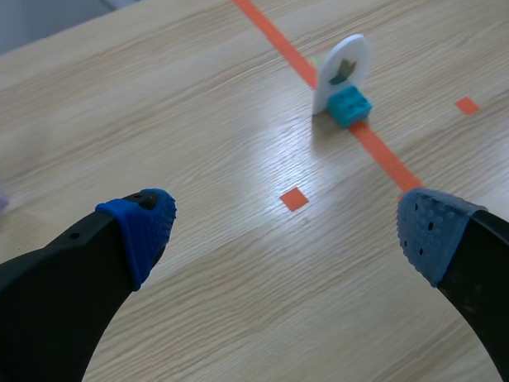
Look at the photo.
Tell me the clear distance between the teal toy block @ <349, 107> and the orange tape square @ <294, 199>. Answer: 8.3 cm
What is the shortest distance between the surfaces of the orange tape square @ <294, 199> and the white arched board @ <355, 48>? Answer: 8.7 cm
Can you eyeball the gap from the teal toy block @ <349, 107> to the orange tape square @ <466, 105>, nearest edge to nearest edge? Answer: 9.8 cm
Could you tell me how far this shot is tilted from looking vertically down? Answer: 28°
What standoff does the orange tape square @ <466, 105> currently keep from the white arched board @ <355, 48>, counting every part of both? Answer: 10.5 cm
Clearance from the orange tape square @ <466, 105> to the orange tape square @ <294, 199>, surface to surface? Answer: 19.8 cm
